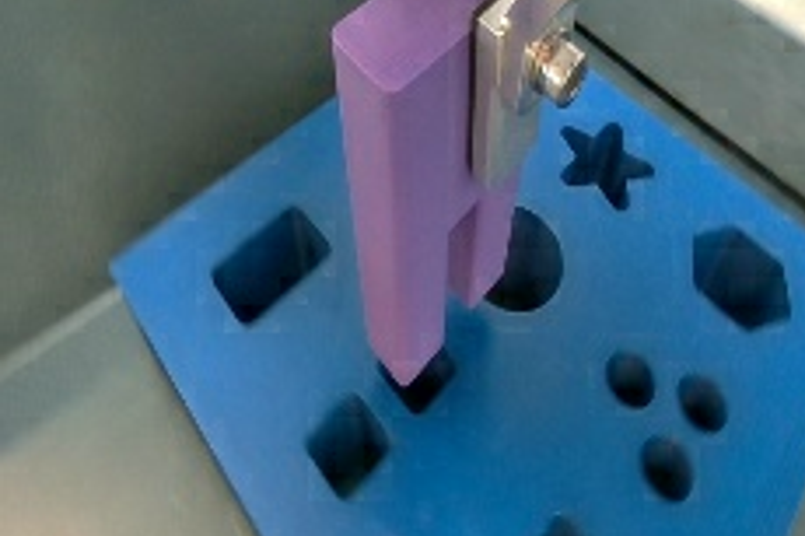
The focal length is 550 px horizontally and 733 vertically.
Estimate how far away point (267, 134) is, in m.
0.30
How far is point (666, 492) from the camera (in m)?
0.20
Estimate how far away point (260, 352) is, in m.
0.20
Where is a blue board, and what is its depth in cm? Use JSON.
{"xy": [631, 450], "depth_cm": 18.9}
